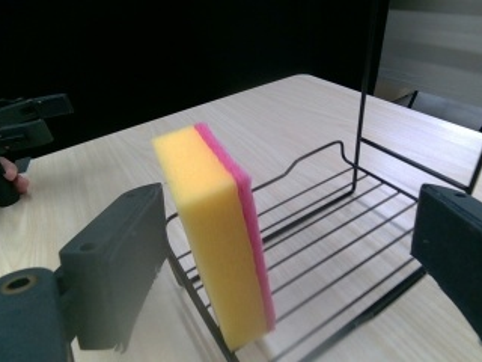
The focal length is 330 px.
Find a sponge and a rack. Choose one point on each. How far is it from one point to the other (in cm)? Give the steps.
Sponge: at (208, 181), depth ≈ 13.2 cm
Rack: at (336, 223), depth ≈ 30.7 cm
Gap across the image ≈ 10.1 cm
Depth gap = 30.7 - 13.2 = 17.5 cm
Straight-line distance = √(gap across the image² + depth gap²) = √(10.1² + 17.5²) = 20.2 cm
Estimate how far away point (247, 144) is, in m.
0.450
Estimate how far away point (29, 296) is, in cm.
5.5
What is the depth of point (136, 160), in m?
0.449
